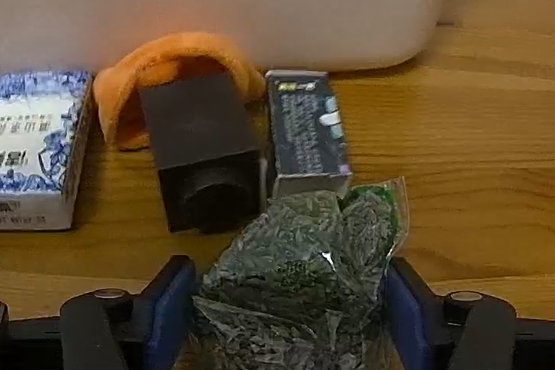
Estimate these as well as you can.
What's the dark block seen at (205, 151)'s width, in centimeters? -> Roughly 3.1 centimeters.
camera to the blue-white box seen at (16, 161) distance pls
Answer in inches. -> Roughly 7.0 inches.
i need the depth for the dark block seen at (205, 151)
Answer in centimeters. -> Roughly 17.4 centimeters.
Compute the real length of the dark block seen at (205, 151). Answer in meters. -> Roughly 0.052 meters.
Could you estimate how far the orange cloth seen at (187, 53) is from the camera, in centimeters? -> Roughly 19.5 centimeters.
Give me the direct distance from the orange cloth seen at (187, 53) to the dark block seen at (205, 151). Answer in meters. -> Roughly 0.040 meters.
